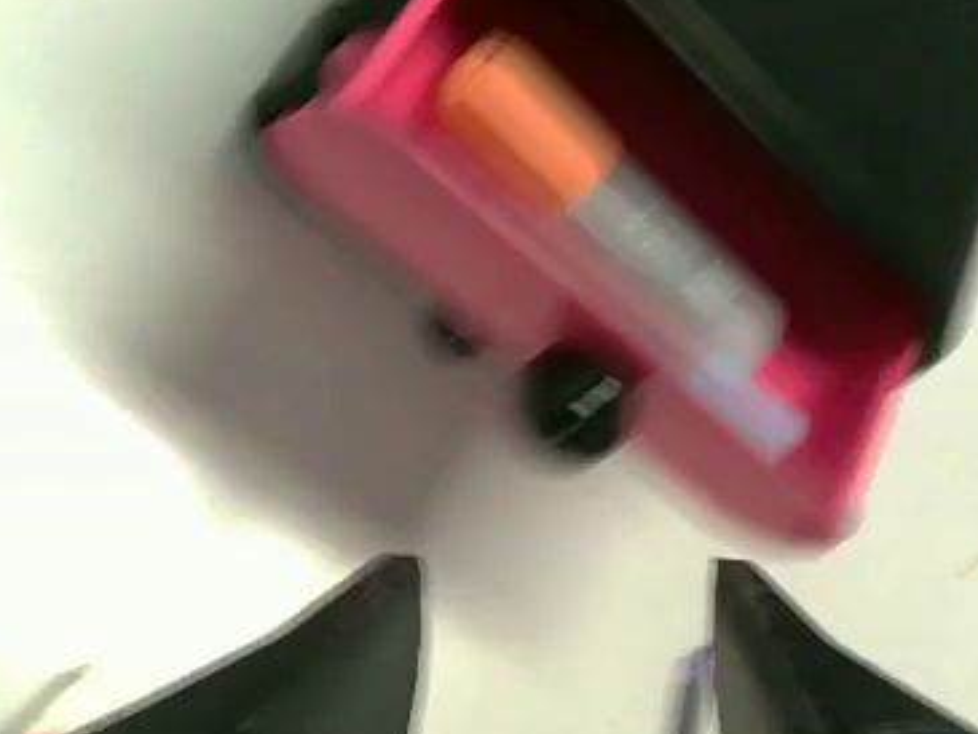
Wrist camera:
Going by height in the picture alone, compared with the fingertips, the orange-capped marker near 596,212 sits higher.
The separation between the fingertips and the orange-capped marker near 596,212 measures 5.9 inches.
